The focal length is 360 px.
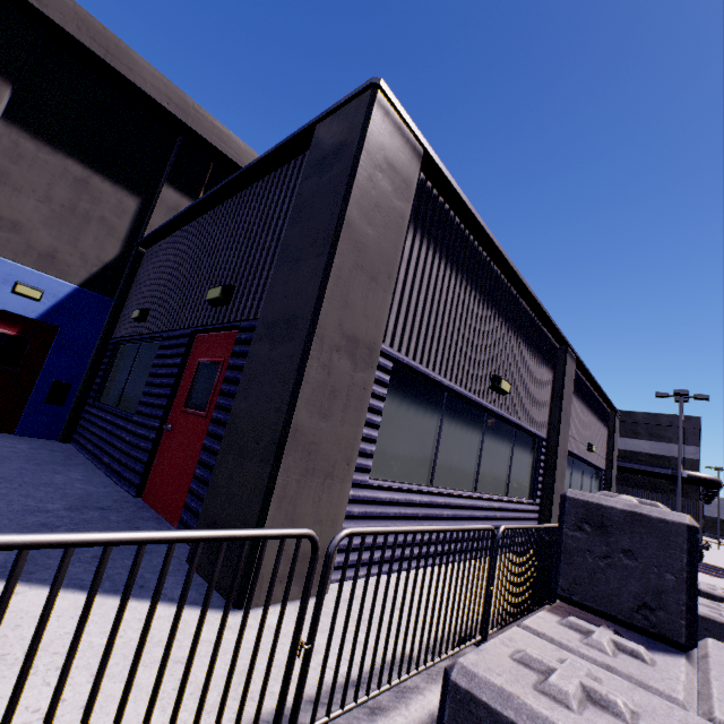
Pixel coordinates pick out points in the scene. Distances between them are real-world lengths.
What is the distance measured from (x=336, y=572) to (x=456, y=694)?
2.11 m

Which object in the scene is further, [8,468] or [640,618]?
[8,468]

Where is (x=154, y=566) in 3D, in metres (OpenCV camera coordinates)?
(-1.82, 1.79, 3.18)

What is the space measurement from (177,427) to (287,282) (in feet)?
9.44

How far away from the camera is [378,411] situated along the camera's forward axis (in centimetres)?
418

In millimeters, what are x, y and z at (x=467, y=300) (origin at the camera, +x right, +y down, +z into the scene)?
(1686, -983, 5770)

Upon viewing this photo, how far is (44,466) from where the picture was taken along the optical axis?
5.73 m

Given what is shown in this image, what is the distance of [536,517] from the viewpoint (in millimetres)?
8344

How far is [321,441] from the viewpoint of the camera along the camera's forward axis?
10.8 feet

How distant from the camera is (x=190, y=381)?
5215 mm

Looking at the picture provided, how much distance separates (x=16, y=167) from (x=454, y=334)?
9.80 meters

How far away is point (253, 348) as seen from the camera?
12.2 ft

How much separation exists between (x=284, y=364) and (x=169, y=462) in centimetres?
284

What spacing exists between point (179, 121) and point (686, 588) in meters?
12.9

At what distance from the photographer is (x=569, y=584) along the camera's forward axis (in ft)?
10.6

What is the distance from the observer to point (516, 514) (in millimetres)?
7406

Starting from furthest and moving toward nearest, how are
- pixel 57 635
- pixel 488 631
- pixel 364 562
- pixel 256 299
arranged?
pixel 256 299
pixel 364 562
pixel 488 631
pixel 57 635

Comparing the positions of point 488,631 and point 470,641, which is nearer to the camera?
point 470,641

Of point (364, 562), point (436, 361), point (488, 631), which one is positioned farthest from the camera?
point (436, 361)

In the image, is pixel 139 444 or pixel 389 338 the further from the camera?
pixel 139 444

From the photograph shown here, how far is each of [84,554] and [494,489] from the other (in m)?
6.28

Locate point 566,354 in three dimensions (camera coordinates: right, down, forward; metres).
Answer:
(5.27, -0.19, 9.35)

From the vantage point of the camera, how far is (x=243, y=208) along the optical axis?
5.75 m
